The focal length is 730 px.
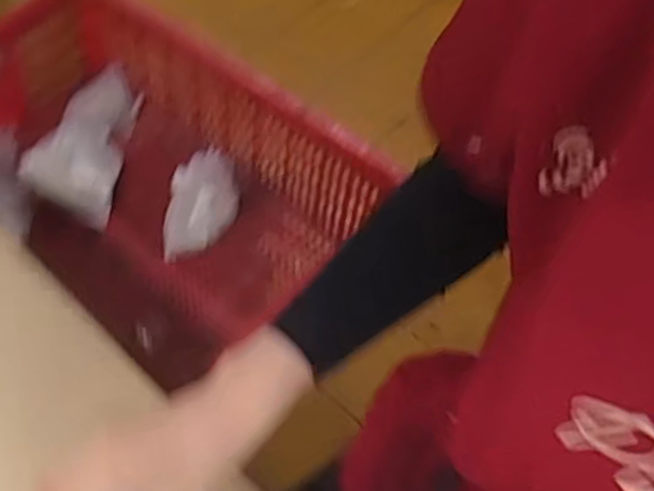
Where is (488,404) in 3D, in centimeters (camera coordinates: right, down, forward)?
(7.4, 7.6, 35.9)

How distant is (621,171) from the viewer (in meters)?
0.278

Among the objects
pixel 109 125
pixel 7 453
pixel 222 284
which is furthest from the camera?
pixel 109 125

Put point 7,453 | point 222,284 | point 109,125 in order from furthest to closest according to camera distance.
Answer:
point 109,125 > point 222,284 > point 7,453

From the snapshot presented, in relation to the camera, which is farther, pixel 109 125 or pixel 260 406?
pixel 109 125

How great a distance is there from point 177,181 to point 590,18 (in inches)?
30.21

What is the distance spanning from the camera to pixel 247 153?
1015mm

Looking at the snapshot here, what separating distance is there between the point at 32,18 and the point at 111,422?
796 mm

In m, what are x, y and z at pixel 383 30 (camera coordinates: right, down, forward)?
(0.115, -0.494, 1.818)

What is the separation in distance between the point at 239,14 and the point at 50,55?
80.4 cm

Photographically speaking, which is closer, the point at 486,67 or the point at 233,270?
the point at 486,67

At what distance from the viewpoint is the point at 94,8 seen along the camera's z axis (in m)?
1.065

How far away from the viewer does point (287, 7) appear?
1807 mm

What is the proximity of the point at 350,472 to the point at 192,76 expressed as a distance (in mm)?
645

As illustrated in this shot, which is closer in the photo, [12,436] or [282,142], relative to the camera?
[12,436]

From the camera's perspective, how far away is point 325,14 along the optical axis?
1.820 meters

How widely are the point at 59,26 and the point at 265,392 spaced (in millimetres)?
818

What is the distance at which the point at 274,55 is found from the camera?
1.812m

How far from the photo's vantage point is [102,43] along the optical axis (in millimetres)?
1103

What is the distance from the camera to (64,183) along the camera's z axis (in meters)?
0.981

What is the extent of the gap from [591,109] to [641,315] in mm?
73

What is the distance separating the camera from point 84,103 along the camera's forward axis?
1039 millimetres

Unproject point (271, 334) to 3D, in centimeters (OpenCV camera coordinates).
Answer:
(-3.4, 5.4, 43.8)
